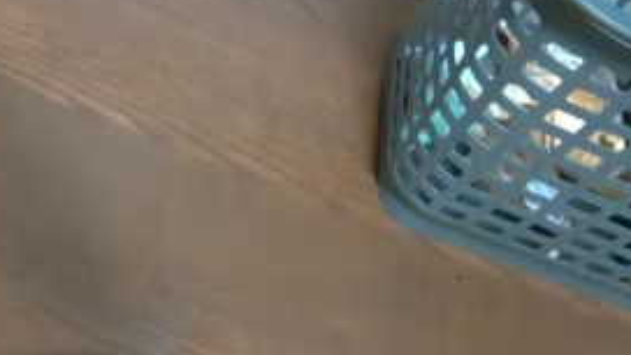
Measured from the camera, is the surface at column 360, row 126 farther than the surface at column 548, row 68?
yes
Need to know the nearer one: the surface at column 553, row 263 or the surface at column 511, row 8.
the surface at column 511, row 8
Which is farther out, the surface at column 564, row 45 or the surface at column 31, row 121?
the surface at column 31, row 121
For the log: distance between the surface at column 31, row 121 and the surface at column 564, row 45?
376 millimetres
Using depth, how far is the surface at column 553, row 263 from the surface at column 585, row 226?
71 millimetres
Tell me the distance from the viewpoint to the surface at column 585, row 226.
614 millimetres
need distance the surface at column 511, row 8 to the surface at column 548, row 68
44 millimetres
